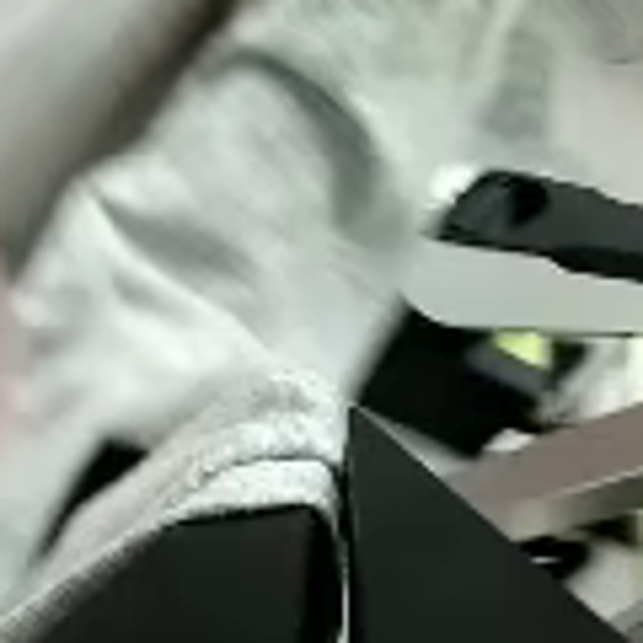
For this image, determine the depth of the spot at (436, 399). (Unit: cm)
Estimated at 76.2 cm.
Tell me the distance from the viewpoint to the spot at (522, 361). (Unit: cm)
Roughly 74.7 cm from the viewpoint.
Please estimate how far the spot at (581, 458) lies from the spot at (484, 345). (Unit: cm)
It's about 30.9 cm.
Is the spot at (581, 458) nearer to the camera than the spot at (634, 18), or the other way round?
The spot at (581, 458), I think.
